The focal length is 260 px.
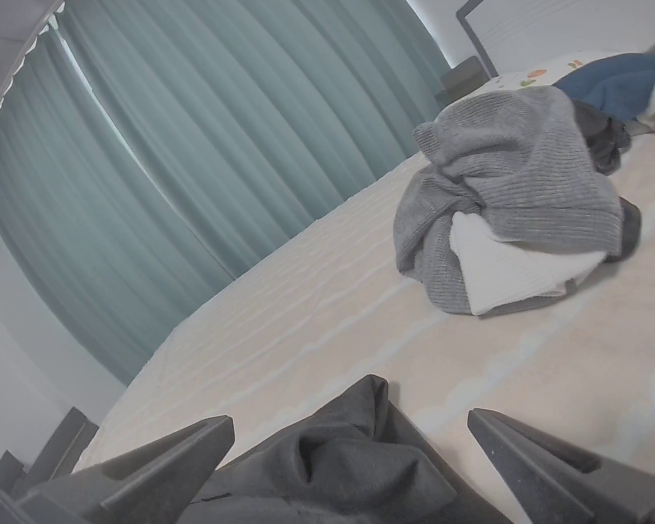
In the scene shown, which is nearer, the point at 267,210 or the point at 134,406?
the point at 134,406

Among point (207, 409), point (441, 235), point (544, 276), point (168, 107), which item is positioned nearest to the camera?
point (544, 276)

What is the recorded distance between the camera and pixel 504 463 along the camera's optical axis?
54 mm

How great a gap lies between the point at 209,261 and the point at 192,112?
2.737 ft

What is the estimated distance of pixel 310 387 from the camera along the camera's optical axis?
217 millimetres

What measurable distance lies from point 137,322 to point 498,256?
212.2 cm

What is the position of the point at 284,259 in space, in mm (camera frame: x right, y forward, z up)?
(-137, 811, 8)

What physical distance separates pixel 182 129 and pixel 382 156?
1.077 metres

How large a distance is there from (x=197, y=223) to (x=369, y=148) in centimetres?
102.4

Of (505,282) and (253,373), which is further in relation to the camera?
(253,373)

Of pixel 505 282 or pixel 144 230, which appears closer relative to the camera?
pixel 505 282

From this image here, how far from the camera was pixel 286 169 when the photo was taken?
4.305 feet

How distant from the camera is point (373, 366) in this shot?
0.192m

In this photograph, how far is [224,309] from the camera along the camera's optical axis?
76.9 cm

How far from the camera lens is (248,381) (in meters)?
0.296

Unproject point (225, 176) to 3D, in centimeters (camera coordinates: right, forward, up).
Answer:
(-54.8, 131.3, 46.2)

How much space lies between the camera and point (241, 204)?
1.366 m

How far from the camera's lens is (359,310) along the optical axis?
0.916 ft

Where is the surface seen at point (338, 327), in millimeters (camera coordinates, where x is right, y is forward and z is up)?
(11, 276, -72)

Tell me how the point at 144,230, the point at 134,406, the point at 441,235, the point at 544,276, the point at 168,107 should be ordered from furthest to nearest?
the point at 144,230, the point at 168,107, the point at 134,406, the point at 441,235, the point at 544,276

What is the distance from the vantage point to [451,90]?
112.0 cm

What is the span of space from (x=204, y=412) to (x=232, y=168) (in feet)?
4.158

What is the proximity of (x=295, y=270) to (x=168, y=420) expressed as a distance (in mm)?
402
